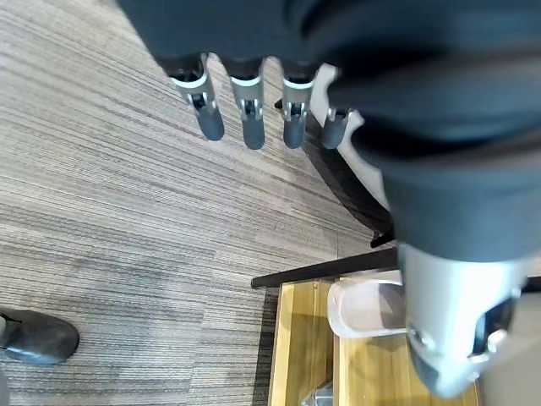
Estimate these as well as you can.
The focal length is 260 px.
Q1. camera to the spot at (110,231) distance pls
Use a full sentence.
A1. Measured from the camera, the spot at (110,231) is 50.0 cm away.

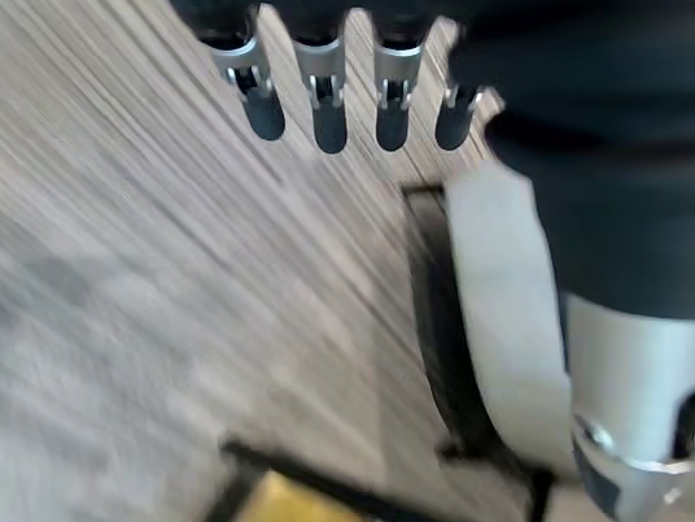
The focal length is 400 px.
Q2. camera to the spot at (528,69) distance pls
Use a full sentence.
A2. Measured from the camera, the spot at (528,69) is 5.6 cm away.

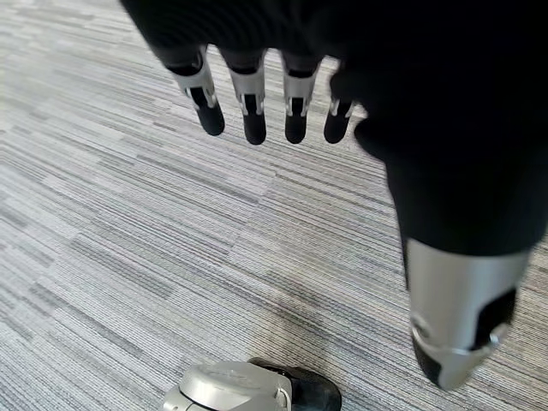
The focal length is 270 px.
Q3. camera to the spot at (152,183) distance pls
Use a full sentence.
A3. Measured from the camera, the spot at (152,183) is 69.4 cm away.

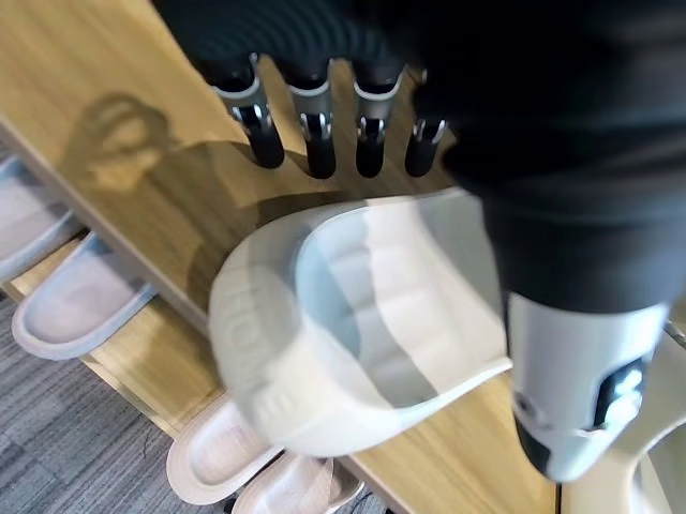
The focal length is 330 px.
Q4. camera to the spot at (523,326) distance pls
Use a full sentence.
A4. Measured from the camera, the spot at (523,326) is 7.3 cm away.

